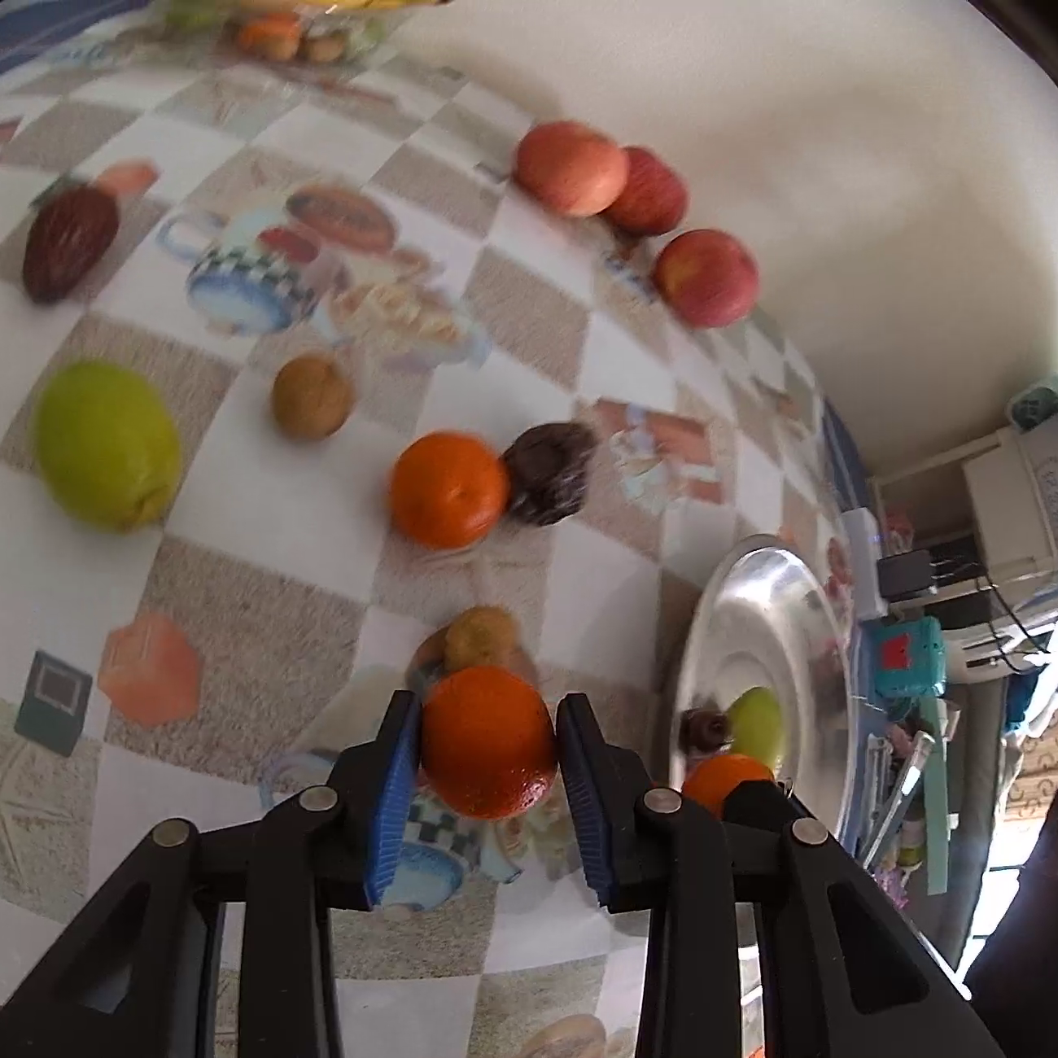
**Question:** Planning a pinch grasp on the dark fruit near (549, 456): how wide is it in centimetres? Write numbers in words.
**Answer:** Three centimetres.

